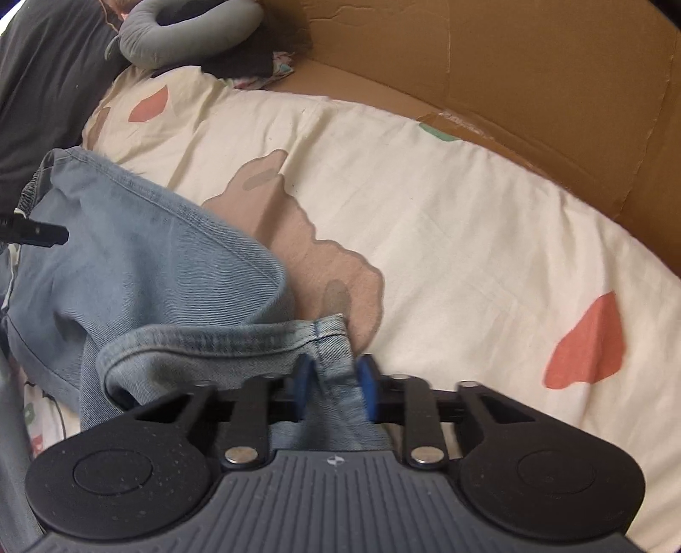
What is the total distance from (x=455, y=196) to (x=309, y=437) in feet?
0.58

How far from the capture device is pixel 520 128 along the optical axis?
0.762ft

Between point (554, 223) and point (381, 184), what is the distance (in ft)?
0.42

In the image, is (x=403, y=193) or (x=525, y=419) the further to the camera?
(x=403, y=193)

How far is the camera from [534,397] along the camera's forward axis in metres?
0.13

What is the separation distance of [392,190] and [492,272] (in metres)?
0.09

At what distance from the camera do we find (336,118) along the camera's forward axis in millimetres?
268

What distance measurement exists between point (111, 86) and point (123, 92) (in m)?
0.09

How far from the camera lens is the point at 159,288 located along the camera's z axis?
174 millimetres

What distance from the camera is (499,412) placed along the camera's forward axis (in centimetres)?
8.0

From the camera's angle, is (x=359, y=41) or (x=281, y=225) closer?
(x=281, y=225)

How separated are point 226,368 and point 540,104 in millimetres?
301

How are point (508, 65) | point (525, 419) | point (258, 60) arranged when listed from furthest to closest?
1. point (258, 60)
2. point (508, 65)
3. point (525, 419)

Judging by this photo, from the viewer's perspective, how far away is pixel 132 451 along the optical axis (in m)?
0.05

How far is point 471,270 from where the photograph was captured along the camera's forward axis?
173 millimetres

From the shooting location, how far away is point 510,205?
190mm

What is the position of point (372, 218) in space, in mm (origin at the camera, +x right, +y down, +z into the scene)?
(20, -48, 203)

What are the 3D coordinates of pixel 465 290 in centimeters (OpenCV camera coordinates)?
(6.9, 0.0, 16.8)

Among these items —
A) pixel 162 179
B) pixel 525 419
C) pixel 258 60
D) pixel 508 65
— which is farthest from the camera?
pixel 258 60

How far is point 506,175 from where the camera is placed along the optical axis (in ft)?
0.67

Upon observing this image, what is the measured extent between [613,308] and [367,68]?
379 mm

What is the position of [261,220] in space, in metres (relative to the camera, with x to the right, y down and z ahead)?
(-0.057, -0.050, 0.216)

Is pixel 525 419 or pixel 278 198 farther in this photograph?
pixel 278 198
